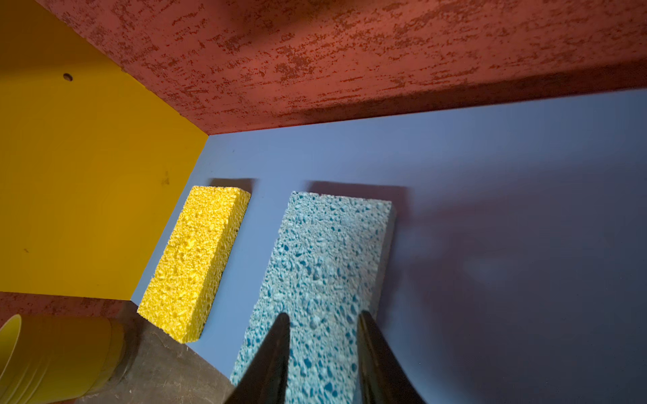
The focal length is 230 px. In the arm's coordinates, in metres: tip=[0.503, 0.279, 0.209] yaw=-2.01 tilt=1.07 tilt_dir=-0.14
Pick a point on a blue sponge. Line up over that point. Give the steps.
Blue sponge: pixel (324, 275)
Spot straight below the gripper: (345, 328)
Error right in the image ~ -0.011 m
Error up in the image ~ 0.027 m
Image right, in the arm's axes = (cos(yaw), sin(yaw)) = (cos(-2.01), sin(-2.01)) = (-0.425, -0.905)
Image up, in the arm's axes = (-sin(yaw), cos(yaw)) = (0.905, -0.425)
Move = error right * image right + error up * image up = -0.011 * (-0.425, -0.905) + 0.027 * (0.905, -0.425) = (0.029, -0.002) m
Goal = tip + move = (0.503, 0.279) + (0.029, -0.002) = (0.532, 0.277) m
Distance to move = sqrt(0.029**2 + (-0.002)**2) = 0.029 m
Lined up to begin with (within 0.02 m)? 0.029 >= 0.02, so no
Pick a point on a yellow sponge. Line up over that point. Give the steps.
Yellow sponge: pixel (183, 287)
Spot straight below the gripper: (345, 328)
Error right in the image ~ -0.143 m
Error up in the image ~ 0.032 m
Image right, in the arm's axes = (cos(yaw), sin(yaw)) = (cos(-2.01), sin(-2.01)) = (-0.425, -0.905)
Image up, in the arm's axes = (-sin(yaw), cos(yaw)) = (0.905, -0.425)
Move = error right * image right + error up * image up = -0.143 * (-0.425, -0.905) + 0.032 * (0.905, -0.425) = (0.090, 0.116) m
Goal = tip + move = (0.503, 0.279) + (0.090, 0.116) = (0.593, 0.395) m
Distance to move = sqrt(0.090**2 + 0.116**2) = 0.147 m
Lined up to begin with (within 0.02 m)? 0.147 >= 0.02, so no
